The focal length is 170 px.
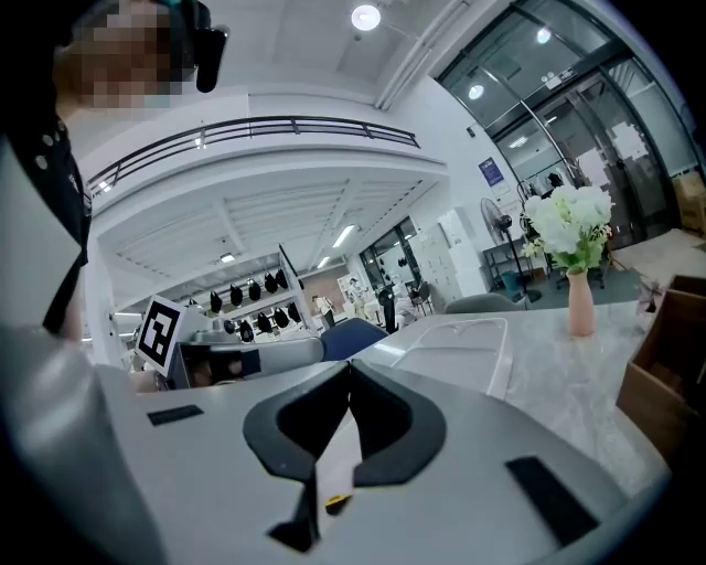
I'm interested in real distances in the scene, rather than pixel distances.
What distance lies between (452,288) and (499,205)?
5.916ft

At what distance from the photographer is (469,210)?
271.1 cm

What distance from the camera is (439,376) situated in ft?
0.763

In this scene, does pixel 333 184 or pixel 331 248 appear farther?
pixel 331 248

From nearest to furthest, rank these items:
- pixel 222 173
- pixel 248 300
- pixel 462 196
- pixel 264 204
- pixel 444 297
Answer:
pixel 222 173 < pixel 248 300 < pixel 264 204 < pixel 462 196 < pixel 444 297

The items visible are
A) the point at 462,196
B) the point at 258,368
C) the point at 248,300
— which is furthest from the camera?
the point at 462,196

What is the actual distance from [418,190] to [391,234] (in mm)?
1422

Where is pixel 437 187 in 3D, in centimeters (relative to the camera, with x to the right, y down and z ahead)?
(185.0, -201.6, 310.3)

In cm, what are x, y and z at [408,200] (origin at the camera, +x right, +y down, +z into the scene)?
(139.8, -196.7, 375.9)

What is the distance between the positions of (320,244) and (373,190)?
76.77 inches

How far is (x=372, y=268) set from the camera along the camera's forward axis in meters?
4.788

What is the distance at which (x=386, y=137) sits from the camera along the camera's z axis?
262.8cm

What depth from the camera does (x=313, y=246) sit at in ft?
14.446

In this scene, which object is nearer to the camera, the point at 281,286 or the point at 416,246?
the point at 281,286

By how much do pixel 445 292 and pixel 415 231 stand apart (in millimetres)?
1797

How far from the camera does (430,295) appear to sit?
3.663 m

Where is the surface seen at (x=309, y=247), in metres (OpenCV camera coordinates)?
(-1.160, -0.876, 4.398)

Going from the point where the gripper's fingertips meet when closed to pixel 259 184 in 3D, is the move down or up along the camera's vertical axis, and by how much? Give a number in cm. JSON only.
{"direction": "up", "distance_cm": 112.9}

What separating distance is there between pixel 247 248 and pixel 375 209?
311.3 centimetres

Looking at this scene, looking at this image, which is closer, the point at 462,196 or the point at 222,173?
the point at 222,173

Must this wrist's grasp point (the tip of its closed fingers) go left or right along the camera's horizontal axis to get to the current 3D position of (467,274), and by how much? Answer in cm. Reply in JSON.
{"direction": "right", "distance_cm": 212.2}

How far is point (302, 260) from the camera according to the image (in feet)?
14.745

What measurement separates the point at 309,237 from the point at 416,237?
8.480 feet

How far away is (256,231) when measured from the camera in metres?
2.795

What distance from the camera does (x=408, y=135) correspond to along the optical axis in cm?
292.9

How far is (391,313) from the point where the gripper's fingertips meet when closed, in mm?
1762

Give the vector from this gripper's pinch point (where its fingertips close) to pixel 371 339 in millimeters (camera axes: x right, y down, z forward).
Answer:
(119, 294, 828)
